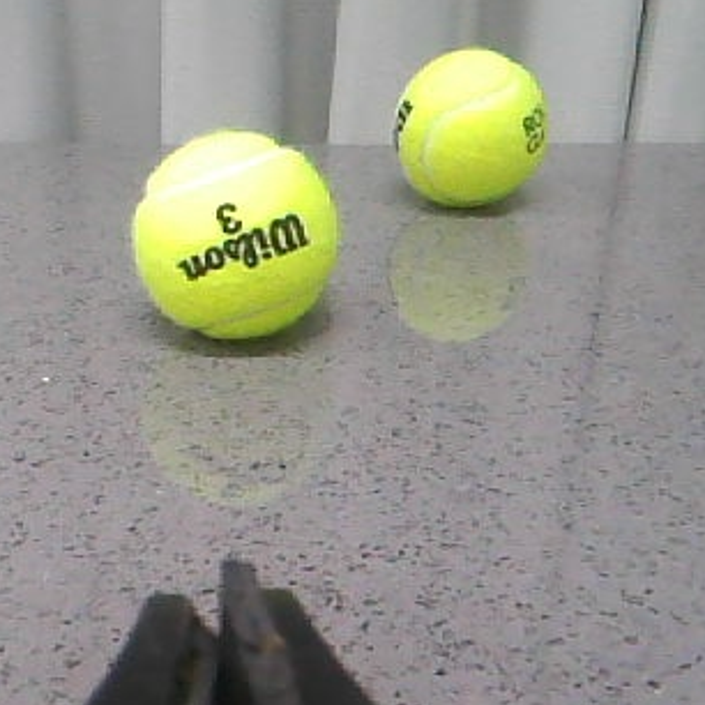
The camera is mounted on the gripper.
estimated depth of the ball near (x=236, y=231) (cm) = 35.7
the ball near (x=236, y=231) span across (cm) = 6.8
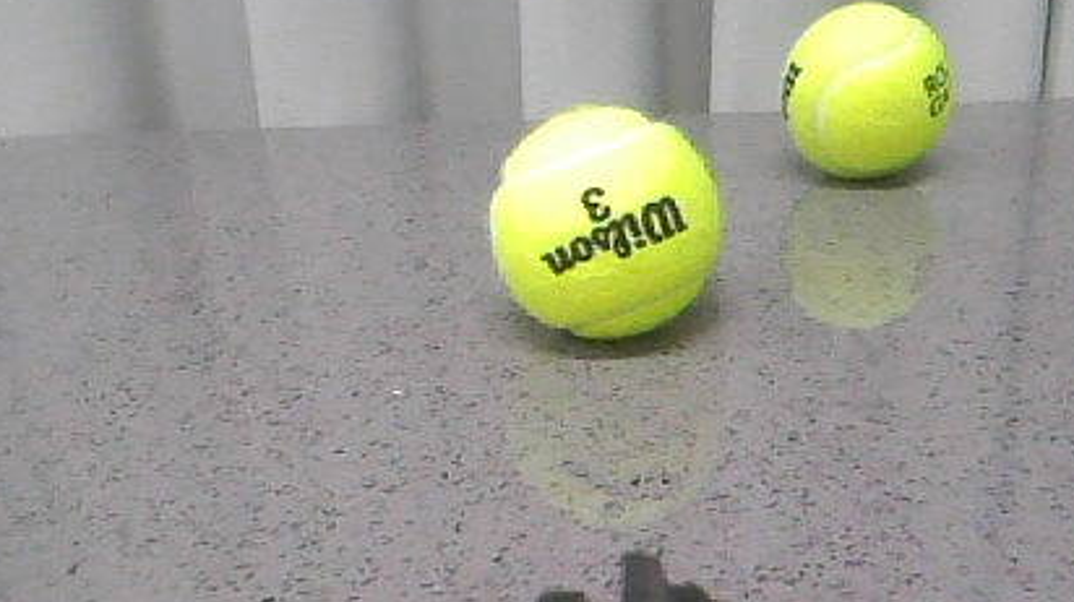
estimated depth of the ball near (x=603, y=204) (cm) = 35.9
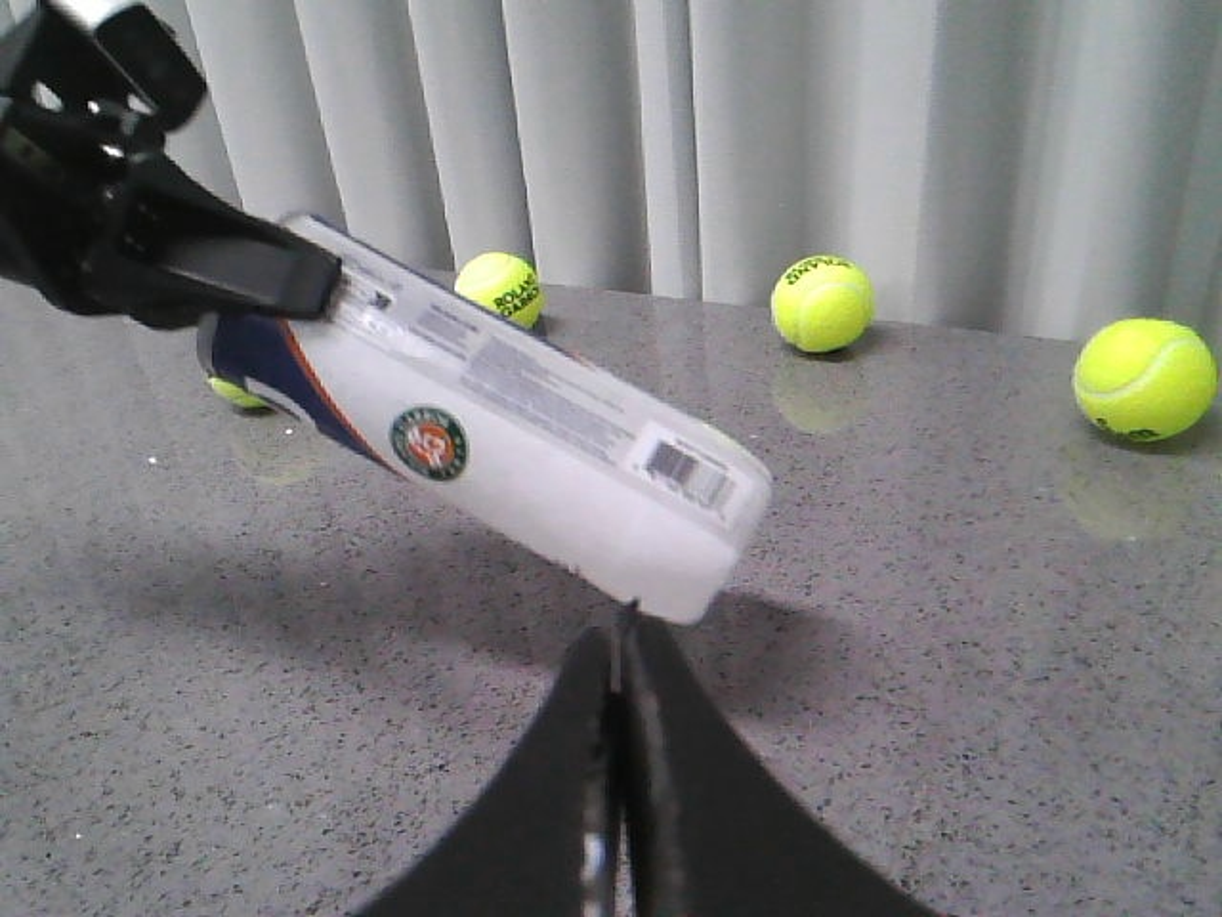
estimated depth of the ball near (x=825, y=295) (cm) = 63.8
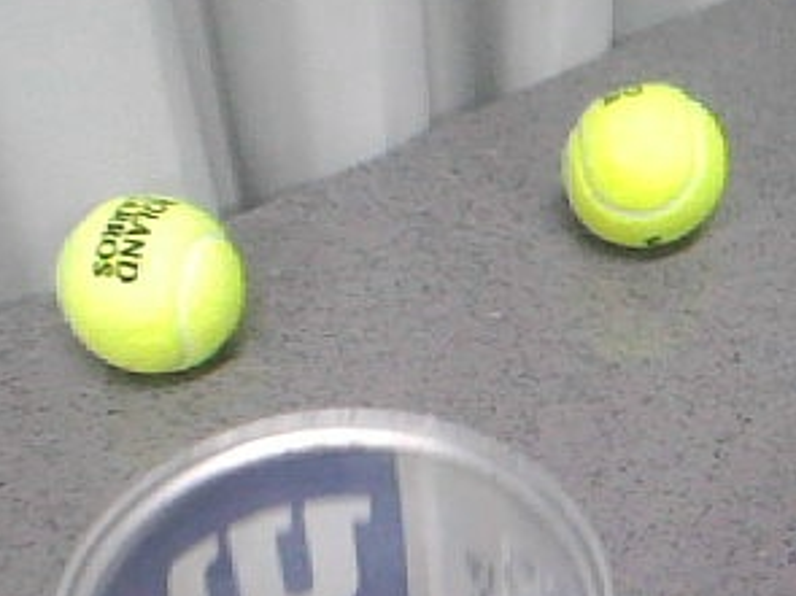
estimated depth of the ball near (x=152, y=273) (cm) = 49.0
